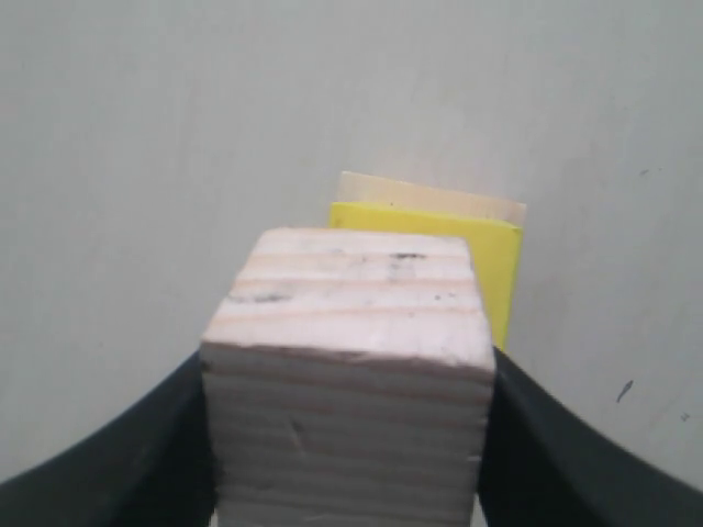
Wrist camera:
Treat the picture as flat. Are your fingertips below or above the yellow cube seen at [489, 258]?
below
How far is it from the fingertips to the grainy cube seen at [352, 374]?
3.9 cm
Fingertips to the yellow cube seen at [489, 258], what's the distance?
6.6 cm
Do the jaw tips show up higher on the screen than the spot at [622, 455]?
yes
